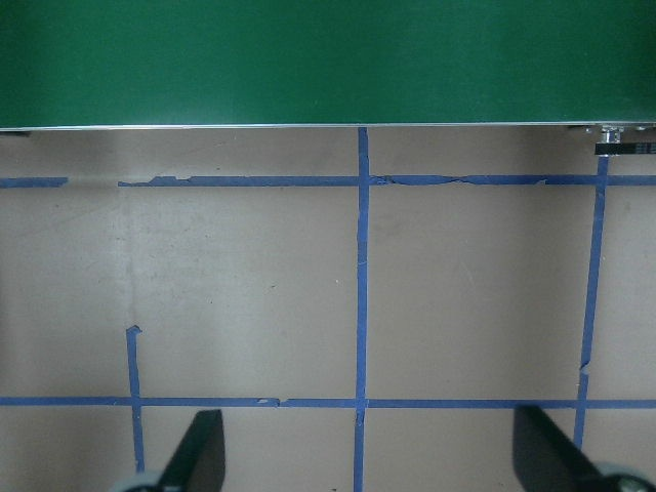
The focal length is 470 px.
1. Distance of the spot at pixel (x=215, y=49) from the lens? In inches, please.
15.4 in.
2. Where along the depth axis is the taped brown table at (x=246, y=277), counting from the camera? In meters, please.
0.497 m.
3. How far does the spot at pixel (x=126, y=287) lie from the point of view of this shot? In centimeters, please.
50.1 cm.
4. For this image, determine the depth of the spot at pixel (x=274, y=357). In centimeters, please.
51.1 cm.
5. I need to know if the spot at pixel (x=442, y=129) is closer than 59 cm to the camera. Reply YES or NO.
YES.
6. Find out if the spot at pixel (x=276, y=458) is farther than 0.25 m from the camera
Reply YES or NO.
YES.
